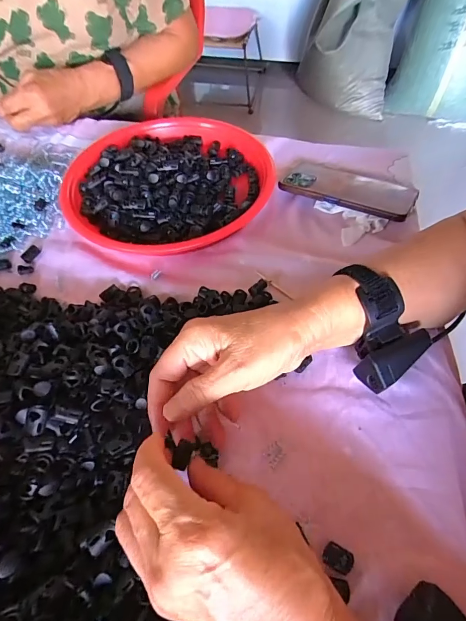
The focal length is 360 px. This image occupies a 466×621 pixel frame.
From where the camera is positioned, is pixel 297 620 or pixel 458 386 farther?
pixel 458 386

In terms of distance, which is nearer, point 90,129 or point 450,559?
point 450,559

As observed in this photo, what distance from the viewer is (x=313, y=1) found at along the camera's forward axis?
1.53 m

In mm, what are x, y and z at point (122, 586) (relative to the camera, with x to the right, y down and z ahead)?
(-69, 175, 238)

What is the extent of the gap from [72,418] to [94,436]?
0.02m

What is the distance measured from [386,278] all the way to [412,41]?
4.842 feet

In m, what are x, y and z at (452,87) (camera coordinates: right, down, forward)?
(0.793, -0.805, 1.234)

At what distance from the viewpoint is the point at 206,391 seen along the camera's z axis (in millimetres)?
250

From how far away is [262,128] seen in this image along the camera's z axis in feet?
6.13

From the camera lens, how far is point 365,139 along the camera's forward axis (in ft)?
4.90

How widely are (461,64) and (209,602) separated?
1639 millimetres

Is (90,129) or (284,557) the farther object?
(90,129)

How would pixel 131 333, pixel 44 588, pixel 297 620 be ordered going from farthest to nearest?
pixel 131 333 → pixel 44 588 → pixel 297 620

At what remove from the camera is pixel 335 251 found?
1.286 ft

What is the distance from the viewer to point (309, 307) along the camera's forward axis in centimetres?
26.9

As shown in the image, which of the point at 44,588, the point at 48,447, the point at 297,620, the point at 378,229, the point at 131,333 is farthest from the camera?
the point at 378,229

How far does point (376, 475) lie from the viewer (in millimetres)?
274

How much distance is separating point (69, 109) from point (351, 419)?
0.60 metres

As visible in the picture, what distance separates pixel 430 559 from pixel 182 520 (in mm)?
186

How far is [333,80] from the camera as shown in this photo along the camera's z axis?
134.8cm

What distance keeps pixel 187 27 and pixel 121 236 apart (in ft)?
1.49

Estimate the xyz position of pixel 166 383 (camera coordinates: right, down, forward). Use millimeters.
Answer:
(-47, 52, 267)

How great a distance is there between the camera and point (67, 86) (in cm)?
55.7
